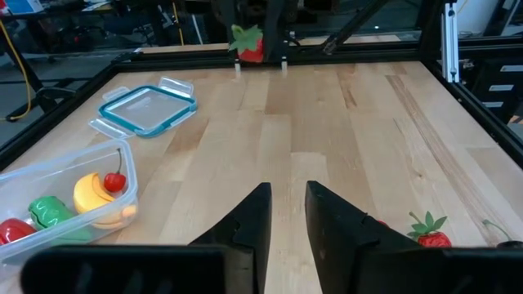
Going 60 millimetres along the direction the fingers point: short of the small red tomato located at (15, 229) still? Yes
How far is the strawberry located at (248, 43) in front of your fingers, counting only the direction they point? 199 millimetres more.
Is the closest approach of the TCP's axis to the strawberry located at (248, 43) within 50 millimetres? No
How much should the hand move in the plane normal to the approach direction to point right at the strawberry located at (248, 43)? Move the gripper 28 millimetres left and 65 millimetres up.
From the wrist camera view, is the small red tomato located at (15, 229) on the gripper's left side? Yes
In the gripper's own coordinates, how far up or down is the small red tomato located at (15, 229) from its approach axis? Target offset 114 millimetres down.
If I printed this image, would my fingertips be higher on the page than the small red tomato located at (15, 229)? Yes.
